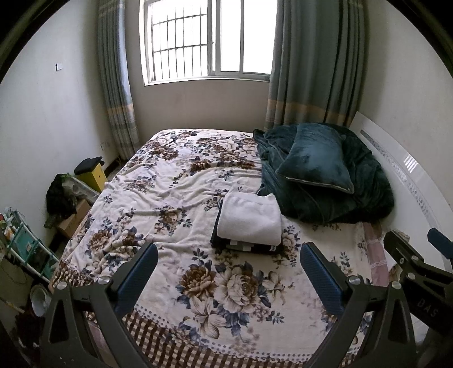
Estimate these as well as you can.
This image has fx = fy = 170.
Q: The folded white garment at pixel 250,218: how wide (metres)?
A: approx. 0.242 metres
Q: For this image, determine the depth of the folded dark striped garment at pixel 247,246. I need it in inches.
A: approx. 25.9 inches
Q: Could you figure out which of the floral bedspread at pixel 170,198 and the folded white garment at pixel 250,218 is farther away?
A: the floral bedspread
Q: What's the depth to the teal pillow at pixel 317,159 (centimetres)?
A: approx. 77.7 centimetres
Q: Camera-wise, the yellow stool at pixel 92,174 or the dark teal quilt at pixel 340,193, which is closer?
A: the dark teal quilt
